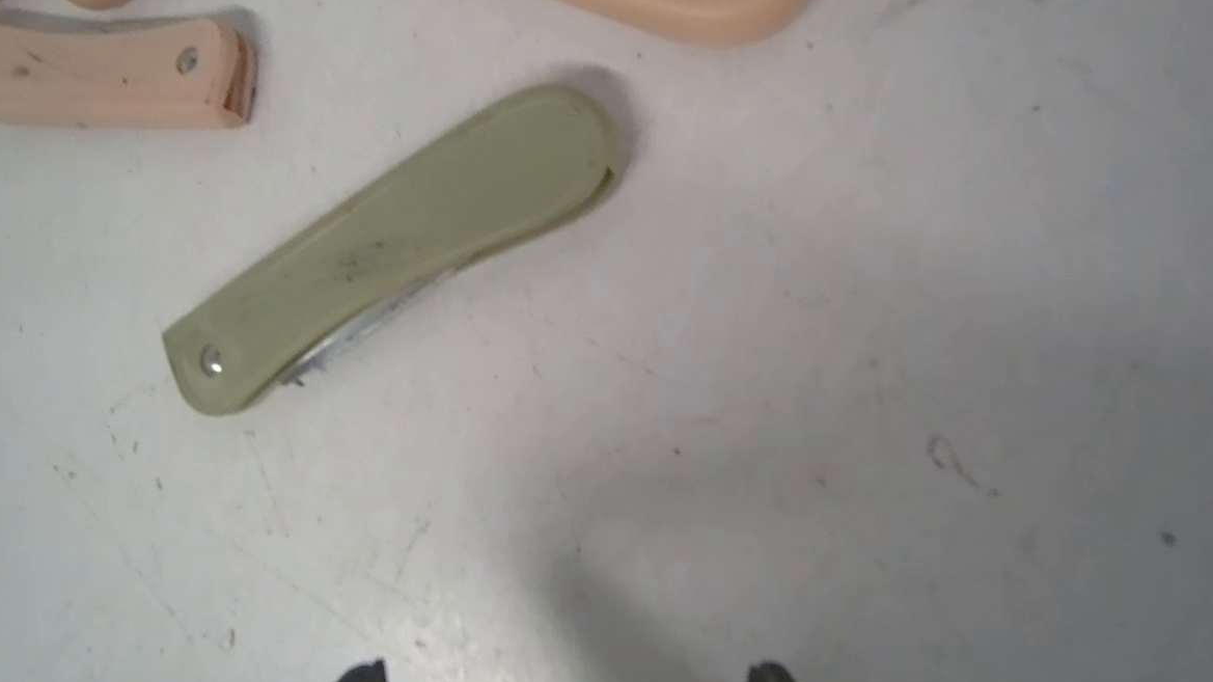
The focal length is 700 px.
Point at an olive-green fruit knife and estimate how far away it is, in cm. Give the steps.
Location: (394, 250)
Endpoints: (358, 191), (416, 291)
Span in pixels = sqrt((416 - 358)^2 + (291 - 191)^2) = 116 px
Physical span ≈ 2.2 cm
Depth = focal length * physical span / span in pixels = 700 * 2.2 / 116 = 13.3 cm
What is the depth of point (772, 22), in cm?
10.7
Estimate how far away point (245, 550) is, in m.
0.14
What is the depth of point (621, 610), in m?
0.11
